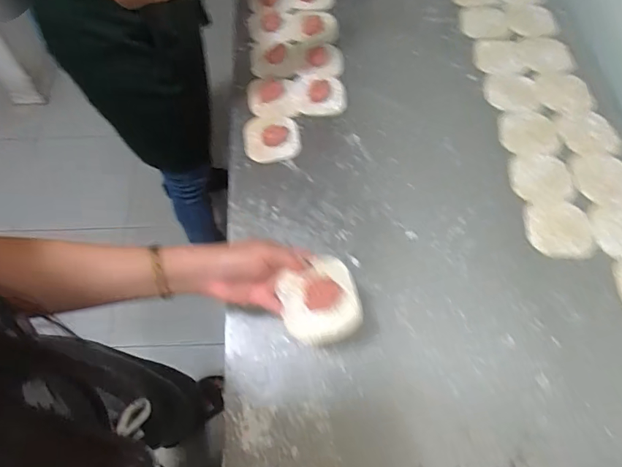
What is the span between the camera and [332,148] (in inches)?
25.62

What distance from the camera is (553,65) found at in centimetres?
72.0

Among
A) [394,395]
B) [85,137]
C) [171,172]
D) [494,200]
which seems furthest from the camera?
[85,137]

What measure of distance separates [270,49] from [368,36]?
0.554ft

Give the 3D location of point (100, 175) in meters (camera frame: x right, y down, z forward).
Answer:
(-0.885, -0.242, 1.740)

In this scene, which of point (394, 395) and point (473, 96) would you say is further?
point (473, 96)

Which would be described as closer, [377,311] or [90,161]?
[377,311]

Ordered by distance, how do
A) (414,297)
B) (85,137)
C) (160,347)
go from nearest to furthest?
(414,297)
(160,347)
(85,137)

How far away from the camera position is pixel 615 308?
0.556 m

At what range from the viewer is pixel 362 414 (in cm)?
49.8

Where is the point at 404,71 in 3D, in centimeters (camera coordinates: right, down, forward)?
(14.9, -26.2, 70.2)

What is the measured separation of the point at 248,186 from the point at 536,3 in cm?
60.6

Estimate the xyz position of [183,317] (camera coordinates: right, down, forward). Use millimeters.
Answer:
(-423, 276, 1422)

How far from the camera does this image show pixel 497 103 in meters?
0.687

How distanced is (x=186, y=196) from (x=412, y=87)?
606mm

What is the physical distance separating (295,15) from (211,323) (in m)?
1.017

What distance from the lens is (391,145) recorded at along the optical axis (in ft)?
2.140

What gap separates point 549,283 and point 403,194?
0.682 feet

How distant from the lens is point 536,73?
28.20 inches

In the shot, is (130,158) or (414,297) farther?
(130,158)

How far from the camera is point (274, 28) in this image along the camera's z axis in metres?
0.756

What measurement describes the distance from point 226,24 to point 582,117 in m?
0.636

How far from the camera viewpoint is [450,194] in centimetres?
61.8
